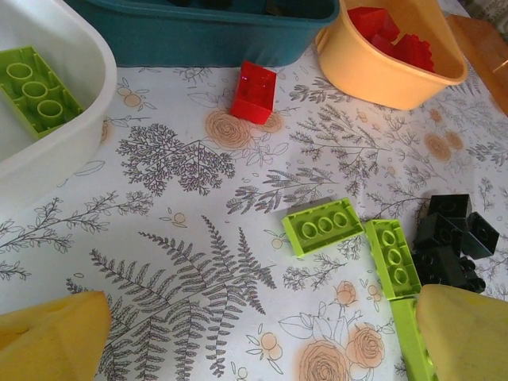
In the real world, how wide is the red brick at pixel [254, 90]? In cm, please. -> about 3.4 cm
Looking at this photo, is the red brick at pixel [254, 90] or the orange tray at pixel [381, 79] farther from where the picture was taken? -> the orange tray
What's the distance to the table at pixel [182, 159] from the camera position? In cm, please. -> about 23.3 cm
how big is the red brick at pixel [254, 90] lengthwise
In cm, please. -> about 5.1 cm
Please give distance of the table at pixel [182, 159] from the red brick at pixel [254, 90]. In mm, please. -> about 86 mm
